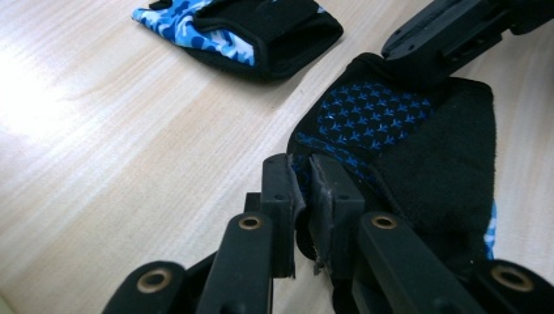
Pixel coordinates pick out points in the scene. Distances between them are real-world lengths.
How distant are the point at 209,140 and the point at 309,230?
71 mm

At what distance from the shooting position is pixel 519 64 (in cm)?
14.8

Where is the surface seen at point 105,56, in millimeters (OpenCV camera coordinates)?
(-104, -61, 170)

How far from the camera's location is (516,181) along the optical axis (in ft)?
0.395

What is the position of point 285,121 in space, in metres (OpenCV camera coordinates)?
(0.004, -0.018, 0.141)

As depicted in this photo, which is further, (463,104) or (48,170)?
(48,170)

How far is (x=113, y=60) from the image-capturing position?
169 millimetres

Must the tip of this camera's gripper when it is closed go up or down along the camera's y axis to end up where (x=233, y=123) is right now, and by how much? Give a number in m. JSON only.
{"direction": "up", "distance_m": 0.024}

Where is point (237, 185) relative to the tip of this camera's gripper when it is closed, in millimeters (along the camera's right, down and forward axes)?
(-28, 5, 14)

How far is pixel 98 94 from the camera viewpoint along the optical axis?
6.19 inches

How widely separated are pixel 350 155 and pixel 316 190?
0.024 m

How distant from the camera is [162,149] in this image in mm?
138

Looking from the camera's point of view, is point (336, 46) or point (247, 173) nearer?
point (247, 173)

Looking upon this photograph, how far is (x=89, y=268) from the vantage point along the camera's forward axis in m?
0.115

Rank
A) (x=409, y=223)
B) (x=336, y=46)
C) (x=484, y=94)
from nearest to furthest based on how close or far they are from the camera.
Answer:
(x=409, y=223) → (x=484, y=94) → (x=336, y=46)

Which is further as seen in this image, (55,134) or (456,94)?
(55,134)

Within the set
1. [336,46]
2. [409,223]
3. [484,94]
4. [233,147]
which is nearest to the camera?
[409,223]

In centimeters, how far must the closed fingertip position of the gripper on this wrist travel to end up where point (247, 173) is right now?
2.8

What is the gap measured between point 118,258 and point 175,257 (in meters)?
0.024

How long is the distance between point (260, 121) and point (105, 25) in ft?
0.430

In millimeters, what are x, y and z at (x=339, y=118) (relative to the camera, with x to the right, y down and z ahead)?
(24, -15, 111)

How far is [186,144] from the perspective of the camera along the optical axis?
139mm

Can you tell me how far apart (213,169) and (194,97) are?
0.045 metres

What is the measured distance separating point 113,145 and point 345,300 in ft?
0.415

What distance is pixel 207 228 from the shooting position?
11.9cm

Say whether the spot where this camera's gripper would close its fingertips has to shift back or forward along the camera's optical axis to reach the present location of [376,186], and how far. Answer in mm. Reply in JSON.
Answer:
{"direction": "back", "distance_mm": 21}

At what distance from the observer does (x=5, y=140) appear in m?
0.146
